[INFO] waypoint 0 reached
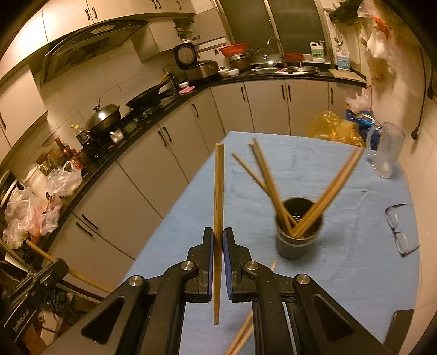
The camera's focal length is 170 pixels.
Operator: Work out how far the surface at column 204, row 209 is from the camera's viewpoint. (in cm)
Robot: About 42.9cm.
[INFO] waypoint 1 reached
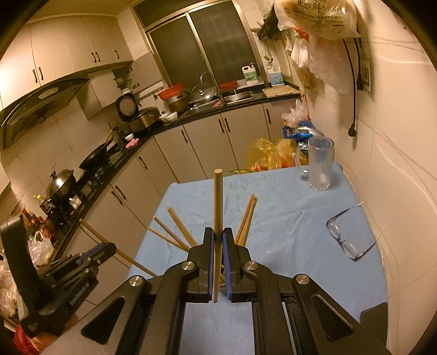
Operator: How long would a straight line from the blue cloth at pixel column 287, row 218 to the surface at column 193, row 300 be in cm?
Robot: About 41.5cm.
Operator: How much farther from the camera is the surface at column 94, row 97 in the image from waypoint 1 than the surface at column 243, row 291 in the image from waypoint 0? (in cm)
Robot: 101.3cm.
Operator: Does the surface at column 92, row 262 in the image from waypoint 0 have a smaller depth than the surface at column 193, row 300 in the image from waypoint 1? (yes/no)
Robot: No.
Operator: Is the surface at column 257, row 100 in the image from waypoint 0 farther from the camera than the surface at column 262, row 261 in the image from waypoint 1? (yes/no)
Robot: Yes.
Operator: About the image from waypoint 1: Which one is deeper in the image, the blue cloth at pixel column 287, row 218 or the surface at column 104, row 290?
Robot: The surface at column 104, row 290.
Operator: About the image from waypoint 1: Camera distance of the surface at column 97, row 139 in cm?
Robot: About 138.5cm.
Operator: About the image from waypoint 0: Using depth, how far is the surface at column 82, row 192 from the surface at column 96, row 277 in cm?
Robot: About 55.8cm.
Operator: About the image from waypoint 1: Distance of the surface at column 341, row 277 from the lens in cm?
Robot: About 25.1cm.
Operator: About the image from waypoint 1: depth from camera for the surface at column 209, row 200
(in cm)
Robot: About 58.1cm.
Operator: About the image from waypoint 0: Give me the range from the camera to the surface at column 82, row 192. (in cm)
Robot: About 66.9cm.
